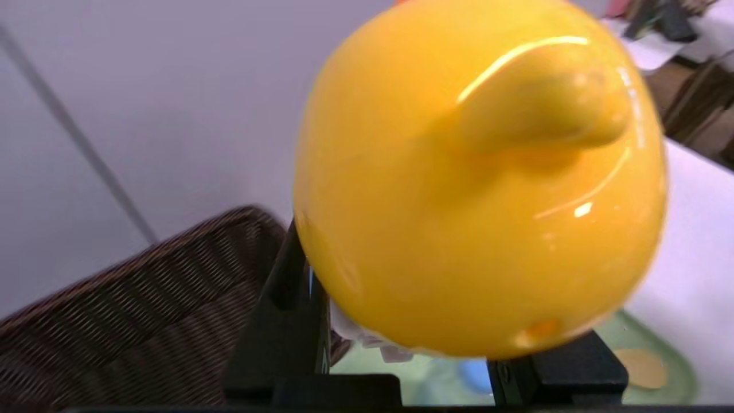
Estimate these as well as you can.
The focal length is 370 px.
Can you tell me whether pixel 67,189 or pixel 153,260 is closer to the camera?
Pixel 67,189, by the look of it.

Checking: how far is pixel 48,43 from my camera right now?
Depth: 22.7 cm.

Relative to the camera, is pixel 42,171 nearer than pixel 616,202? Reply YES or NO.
NO

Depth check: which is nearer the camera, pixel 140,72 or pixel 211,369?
Pixel 140,72 is closer to the camera.

